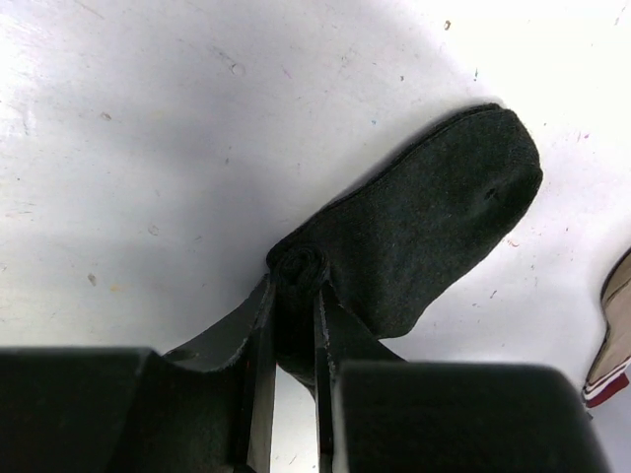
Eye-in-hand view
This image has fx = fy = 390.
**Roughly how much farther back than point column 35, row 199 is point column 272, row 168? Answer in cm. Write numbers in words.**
Three centimetres

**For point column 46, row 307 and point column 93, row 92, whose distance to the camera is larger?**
Point column 46, row 307

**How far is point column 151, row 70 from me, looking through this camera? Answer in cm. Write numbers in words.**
Ten centimetres

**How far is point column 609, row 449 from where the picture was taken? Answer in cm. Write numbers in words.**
Fifty-eight centimetres

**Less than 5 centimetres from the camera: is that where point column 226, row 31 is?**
Nope

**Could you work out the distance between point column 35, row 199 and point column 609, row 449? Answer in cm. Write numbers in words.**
Seventy-eight centimetres

